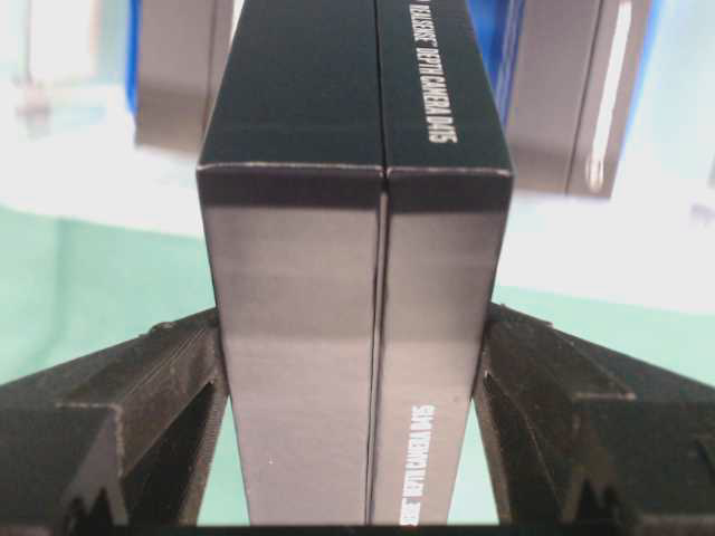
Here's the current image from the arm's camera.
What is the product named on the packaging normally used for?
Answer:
A depth camera is used to capture images that show how far away things are.
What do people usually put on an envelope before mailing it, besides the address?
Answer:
A postage stamp
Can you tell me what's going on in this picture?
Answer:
A dark RealSense Depth Camera D415 box is seen up close between two black gripper fingers, with similar dark boxes blurred behind it above a pale green surface.
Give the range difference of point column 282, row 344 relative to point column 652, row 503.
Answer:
5.1 centimeters
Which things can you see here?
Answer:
I can see a dark box with white lettering, two black gripper fingers, more dark boxes in the blurry background, and a pale green surface.
